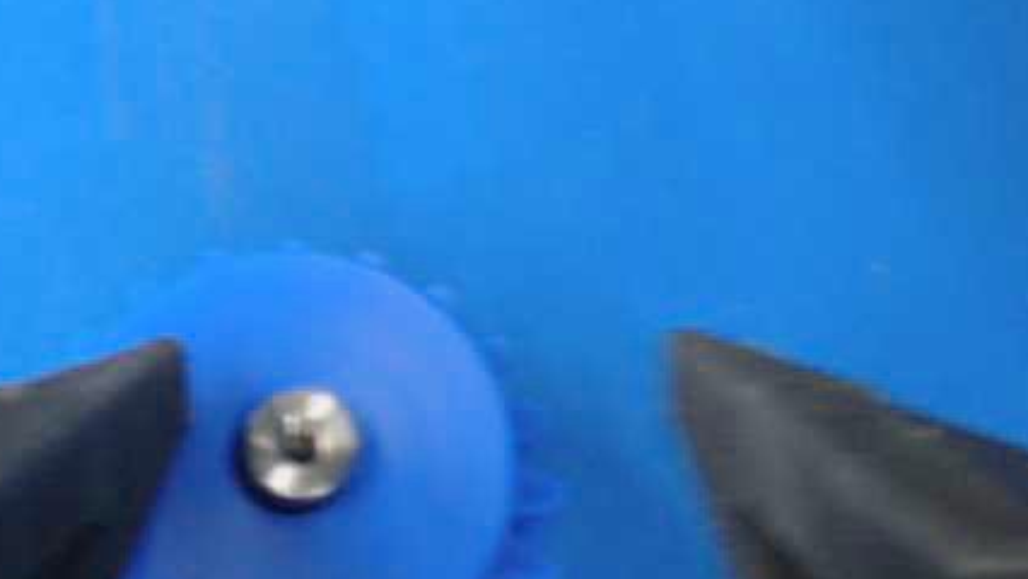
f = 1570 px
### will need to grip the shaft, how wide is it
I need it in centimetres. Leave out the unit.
1.2

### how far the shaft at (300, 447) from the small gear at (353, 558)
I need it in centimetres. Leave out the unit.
1.2

